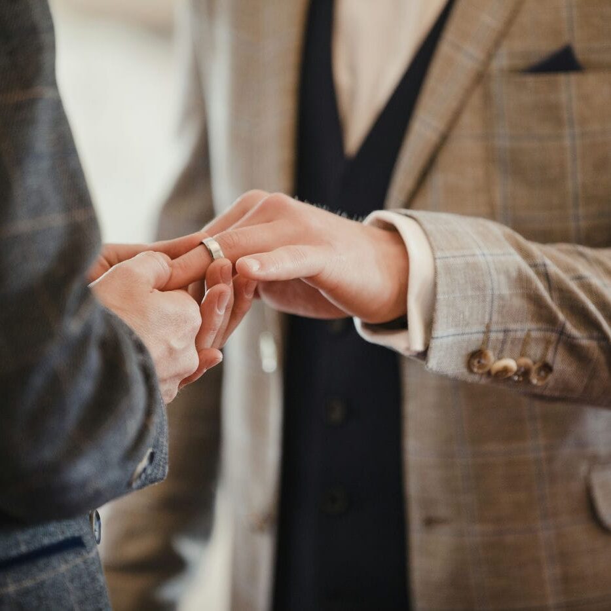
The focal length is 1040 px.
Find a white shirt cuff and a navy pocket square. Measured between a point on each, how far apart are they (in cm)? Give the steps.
White shirt cuff: at (414, 289), depth ~ 72.9 cm
Navy pocket square: at (557, 62), depth ~ 85.2 cm
Offset across the image ~ 22.8 cm
Depth offset = 85.2 - 72.9 = 12.3 cm
Total distance = sqrt(offset across the image**2 + depth offset**2) = sqrt(22.8**2 + 12.3**2) = 25.9 cm
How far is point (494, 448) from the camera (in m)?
0.880
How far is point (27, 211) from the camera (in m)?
0.512
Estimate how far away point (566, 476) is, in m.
0.883
